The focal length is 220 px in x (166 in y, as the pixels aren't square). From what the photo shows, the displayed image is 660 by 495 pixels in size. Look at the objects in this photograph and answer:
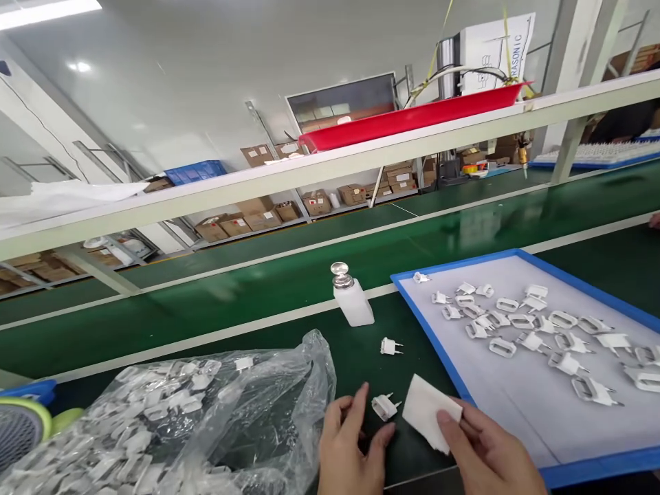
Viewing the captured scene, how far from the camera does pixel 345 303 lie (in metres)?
0.438

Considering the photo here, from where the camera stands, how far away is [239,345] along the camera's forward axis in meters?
0.558

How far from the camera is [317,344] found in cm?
37.0

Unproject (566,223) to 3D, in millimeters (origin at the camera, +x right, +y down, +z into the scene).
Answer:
(1369, -182, 1135)

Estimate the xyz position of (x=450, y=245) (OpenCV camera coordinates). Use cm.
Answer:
(109.5, -2.3, 187.1)

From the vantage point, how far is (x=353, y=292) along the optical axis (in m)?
0.426

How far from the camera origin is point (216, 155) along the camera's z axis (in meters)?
3.026

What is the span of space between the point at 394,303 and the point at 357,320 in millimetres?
114

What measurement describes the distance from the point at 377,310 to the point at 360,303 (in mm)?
105

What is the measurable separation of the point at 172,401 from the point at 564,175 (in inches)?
64.03

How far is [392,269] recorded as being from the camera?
1.413 meters

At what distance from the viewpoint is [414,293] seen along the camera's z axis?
51.3cm

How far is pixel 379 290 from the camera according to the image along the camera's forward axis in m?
0.547

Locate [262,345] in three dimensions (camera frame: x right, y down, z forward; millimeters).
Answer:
(-164, 319, 548)

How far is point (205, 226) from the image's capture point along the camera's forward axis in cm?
347.1
